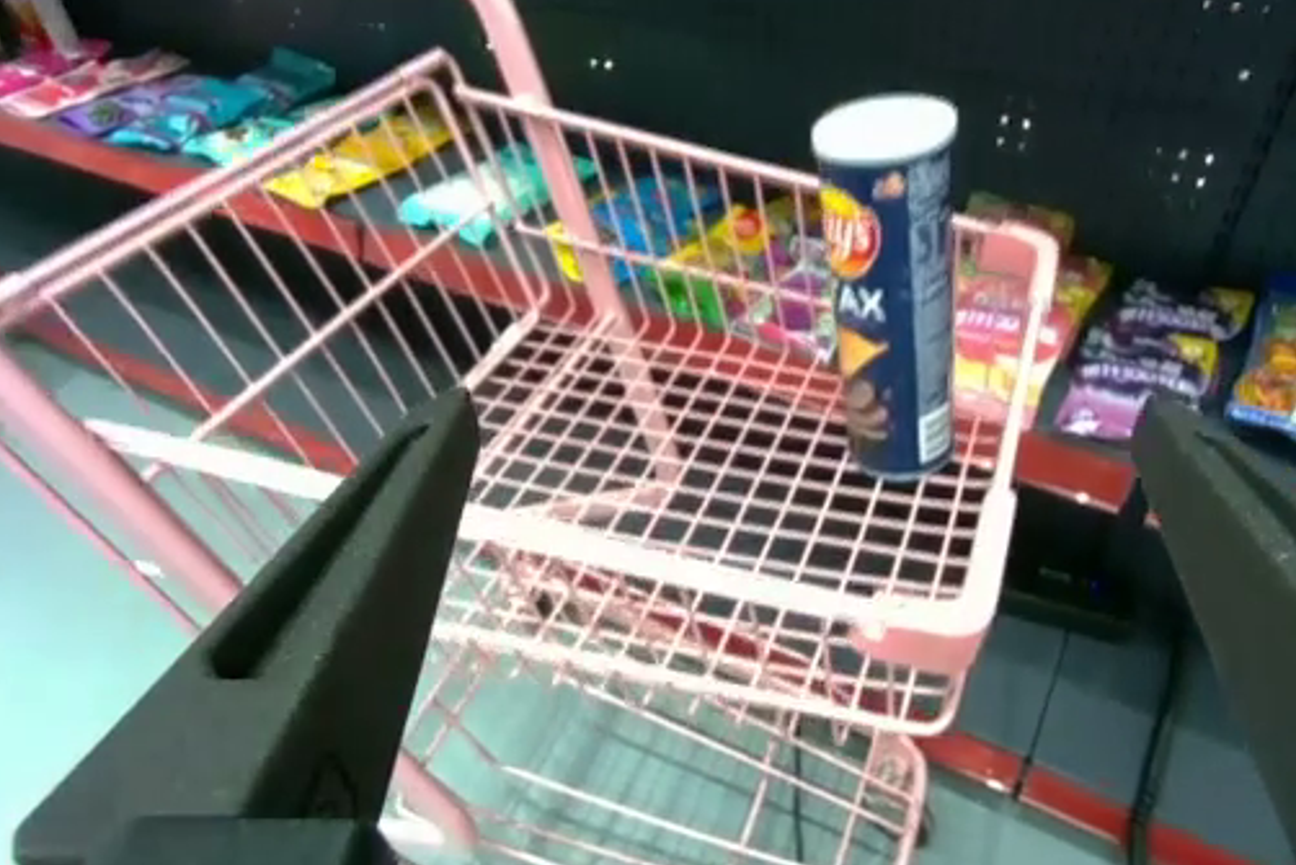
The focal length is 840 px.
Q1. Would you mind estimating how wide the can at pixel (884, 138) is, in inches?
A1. 2.3 inches.

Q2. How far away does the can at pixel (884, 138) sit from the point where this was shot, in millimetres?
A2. 387 millimetres.

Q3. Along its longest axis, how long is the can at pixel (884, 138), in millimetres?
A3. 212 millimetres.

